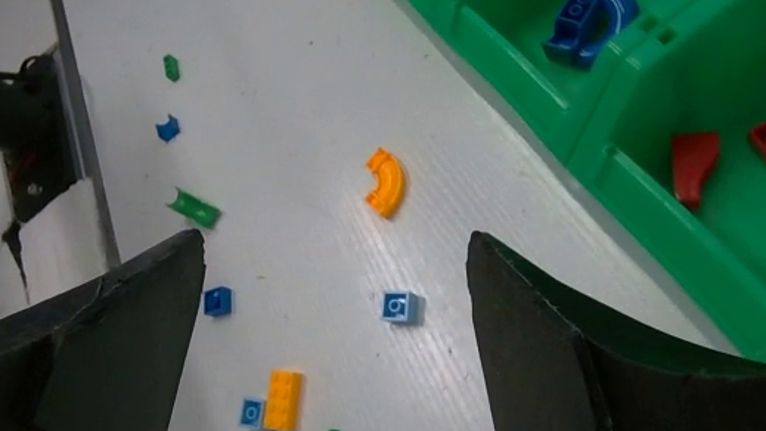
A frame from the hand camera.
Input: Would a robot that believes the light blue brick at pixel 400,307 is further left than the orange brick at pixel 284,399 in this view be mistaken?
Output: yes
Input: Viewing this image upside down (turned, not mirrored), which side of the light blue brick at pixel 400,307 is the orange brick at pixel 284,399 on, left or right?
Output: right
